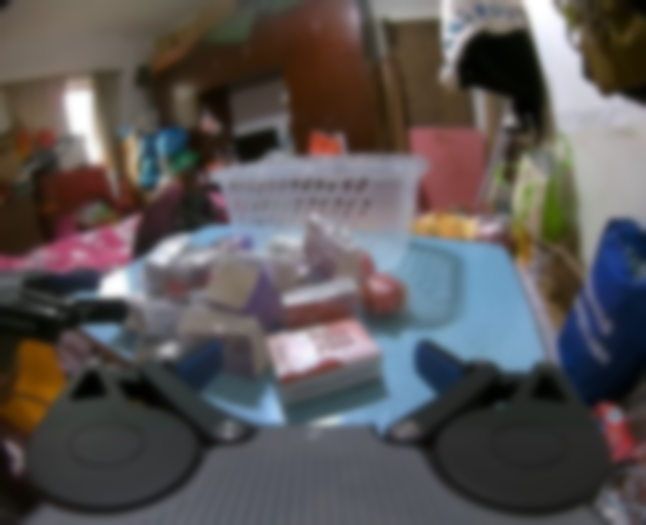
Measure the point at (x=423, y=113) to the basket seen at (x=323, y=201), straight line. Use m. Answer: around 2.77 m
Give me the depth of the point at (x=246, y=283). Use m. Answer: around 0.22 m
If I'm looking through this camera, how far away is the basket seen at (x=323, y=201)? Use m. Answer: around 0.34 m
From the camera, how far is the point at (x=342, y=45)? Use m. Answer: around 2.05 m
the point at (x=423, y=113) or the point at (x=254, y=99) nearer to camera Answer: the point at (x=423, y=113)
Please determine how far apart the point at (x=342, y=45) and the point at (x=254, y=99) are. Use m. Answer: around 1.41 m
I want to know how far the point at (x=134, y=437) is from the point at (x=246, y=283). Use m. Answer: around 0.18 m
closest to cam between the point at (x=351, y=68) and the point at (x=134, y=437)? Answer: the point at (x=134, y=437)
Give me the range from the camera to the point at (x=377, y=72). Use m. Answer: around 2.28 m
